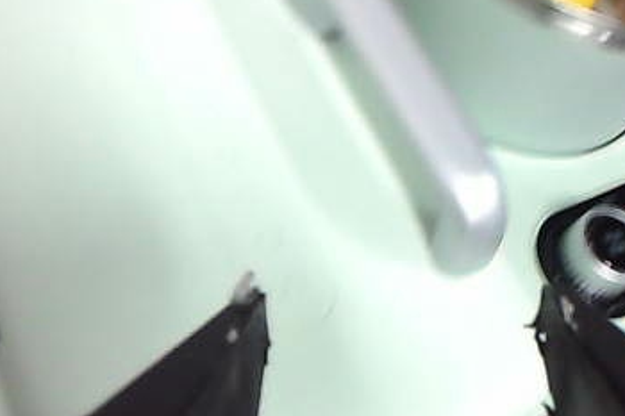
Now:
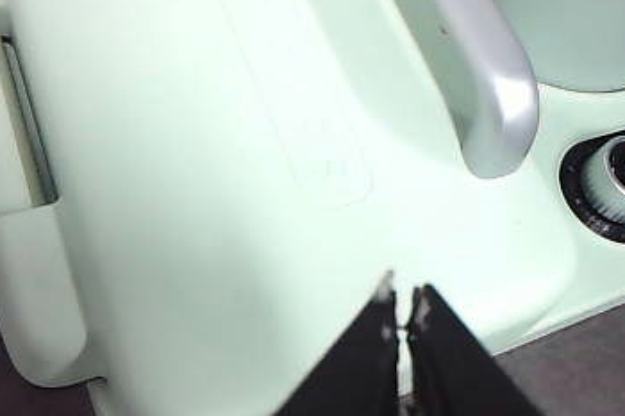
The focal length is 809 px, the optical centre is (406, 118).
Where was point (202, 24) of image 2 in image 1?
[141, 140]
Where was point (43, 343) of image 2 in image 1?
out of view
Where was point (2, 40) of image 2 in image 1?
out of view
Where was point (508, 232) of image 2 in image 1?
[481, 340]
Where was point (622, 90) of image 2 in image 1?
[596, 148]
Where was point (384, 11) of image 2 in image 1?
[337, 103]
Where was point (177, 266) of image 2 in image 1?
hidden
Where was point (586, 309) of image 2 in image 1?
hidden
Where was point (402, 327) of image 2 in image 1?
on the gripper
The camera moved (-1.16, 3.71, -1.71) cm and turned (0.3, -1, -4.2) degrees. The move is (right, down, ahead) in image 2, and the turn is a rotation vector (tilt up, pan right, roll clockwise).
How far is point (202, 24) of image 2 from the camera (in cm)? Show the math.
In image 1: (141, 140)
Lens distortion: small
With the camera's turn undone = (141, 140) rotated by (-0.3, 1, 4.2) degrees = (155, 125)
Disparity in y = 125 − 24 = 101 px
Pixels from centre = 125 − 118 = 7 px
Depth = (focal length × move down − pixels from centre × move ahead) ÷ disparity = (809 × 3.71 − 7 × (-1.71)) ÷ 101 = (3001.39 − (-11.97)) ÷ 101 = 3013.36 ÷ 101 = 29.8 cm
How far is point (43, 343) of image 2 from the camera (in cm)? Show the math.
In image 1: out of view, so can't triangulate
Estimated depth ≈ 23.4 cm
